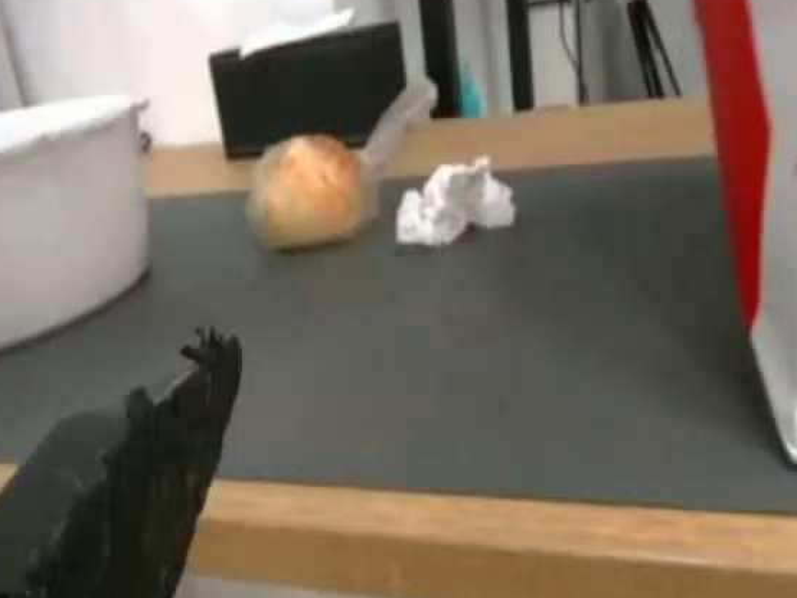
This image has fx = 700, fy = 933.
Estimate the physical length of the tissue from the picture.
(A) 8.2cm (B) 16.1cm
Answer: (A) 8.2cm
